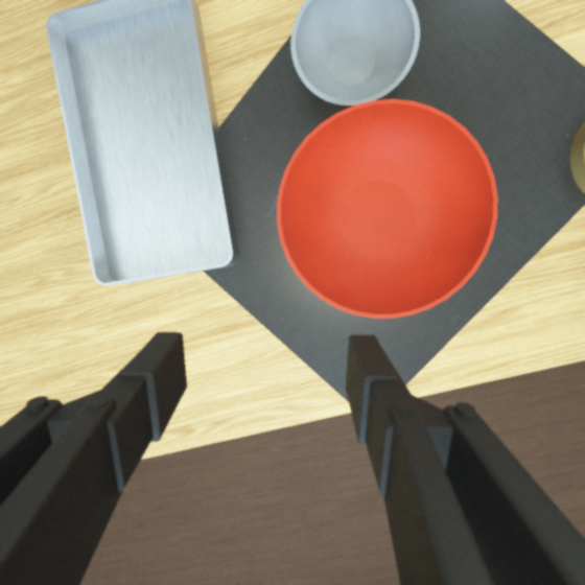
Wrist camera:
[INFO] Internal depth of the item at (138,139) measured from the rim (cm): 2.1
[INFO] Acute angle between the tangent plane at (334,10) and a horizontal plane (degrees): 46
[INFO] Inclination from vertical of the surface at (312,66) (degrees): 46
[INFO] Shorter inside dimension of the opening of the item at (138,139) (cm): 13.4
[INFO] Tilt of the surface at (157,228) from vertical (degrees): 90
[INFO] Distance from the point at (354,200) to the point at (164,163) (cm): 18.6
